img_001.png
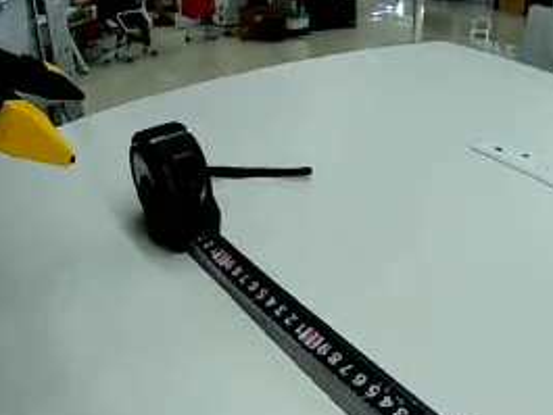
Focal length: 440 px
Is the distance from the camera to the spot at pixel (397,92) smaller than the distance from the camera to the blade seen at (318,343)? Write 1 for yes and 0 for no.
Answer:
0
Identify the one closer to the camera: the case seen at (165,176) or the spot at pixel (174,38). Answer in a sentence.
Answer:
Of the case seen at (165,176) and the spot at pixel (174,38), the one in front from the camera's view is the case seen at (165,176).
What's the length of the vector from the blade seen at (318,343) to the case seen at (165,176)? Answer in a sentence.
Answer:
As the crow flies, the blade seen at (318,343) to the case seen at (165,176) is 166 mm.
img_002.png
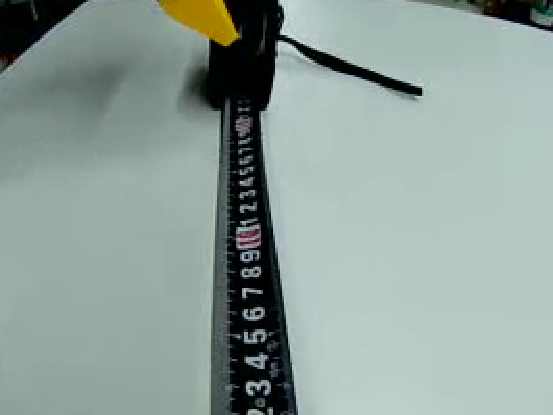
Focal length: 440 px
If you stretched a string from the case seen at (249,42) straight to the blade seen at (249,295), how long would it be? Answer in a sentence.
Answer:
A string stretched from the case seen at (249,42) to the blade seen at (249,295) would measure 180 mm.
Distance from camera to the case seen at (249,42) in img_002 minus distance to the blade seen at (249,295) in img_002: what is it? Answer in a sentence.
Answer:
Relative to the camera, the case seen at (249,42) in img_002 is deeper than the blade seen at (249,295) in img_002 by 111 mm.
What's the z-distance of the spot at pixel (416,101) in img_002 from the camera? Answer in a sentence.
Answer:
The picture puts the spot at pixel (416,101) in img_002 at a depth of 336 mm.
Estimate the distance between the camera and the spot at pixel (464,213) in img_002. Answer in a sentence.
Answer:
Relative to the camera, the spot at pixel (464,213) in img_002 sits at a depth of 229 mm.
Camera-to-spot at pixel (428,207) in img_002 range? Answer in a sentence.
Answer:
The estimated depth of the spot at pixel (428,207) in img_002 from the camera is 230 mm.
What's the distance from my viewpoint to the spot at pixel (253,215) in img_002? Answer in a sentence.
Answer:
The scene depth at the spot at pixel (253,215) in img_002 is 198 mm.
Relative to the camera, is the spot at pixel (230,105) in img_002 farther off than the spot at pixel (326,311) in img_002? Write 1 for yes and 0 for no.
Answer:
1
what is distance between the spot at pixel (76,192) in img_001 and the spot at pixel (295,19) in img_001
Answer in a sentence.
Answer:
The Euclidean distance from the spot at pixel (76,192) in img_001 to the spot at pixel (295,19) in img_001 measures 4675 mm.
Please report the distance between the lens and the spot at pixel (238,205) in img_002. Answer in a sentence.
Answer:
The z-distance from the camera to the spot at pixel (238,205) in img_002 is 204 mm.
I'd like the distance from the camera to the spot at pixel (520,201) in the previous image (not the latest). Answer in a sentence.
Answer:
Looking through the camera, the spot at pixel (520,201) in the previous image (not the latest) is about 396 mm away.
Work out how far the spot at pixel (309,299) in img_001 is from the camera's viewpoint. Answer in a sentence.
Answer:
The spot at pixel (309,299) in img_001 lies at roughly 293 mm from the camera.
